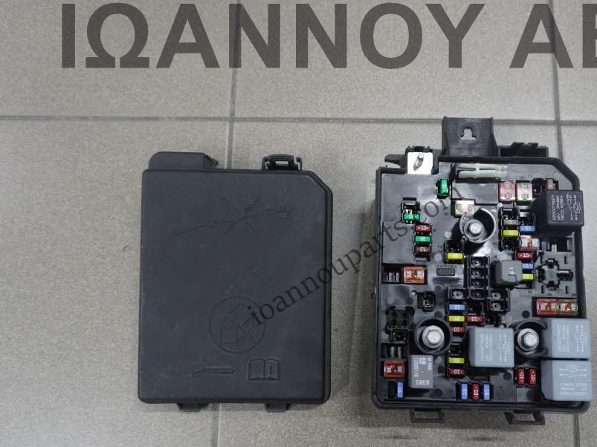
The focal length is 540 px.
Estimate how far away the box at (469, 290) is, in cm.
43.2
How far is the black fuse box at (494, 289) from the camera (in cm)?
43.2
